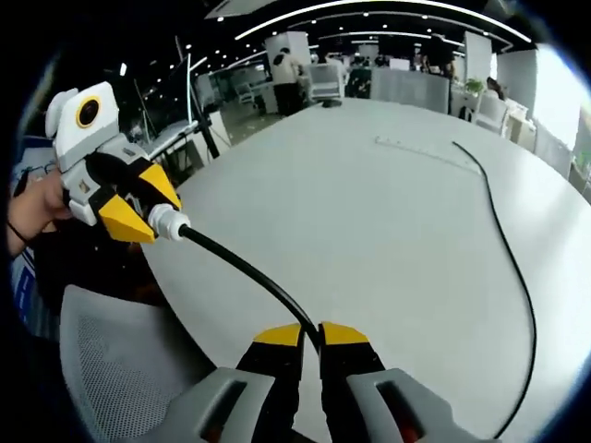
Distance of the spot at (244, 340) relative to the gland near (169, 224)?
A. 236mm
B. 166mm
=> B. 166mm
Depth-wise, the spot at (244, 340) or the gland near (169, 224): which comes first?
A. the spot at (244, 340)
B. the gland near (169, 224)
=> B. the gland near (169, 224)
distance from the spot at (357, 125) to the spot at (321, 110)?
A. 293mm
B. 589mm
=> A. 293mm
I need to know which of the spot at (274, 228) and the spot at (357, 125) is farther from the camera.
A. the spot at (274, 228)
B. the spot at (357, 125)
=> B. the spot at (357, 125)
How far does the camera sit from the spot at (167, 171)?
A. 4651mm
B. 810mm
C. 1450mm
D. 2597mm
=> C. 1450mm
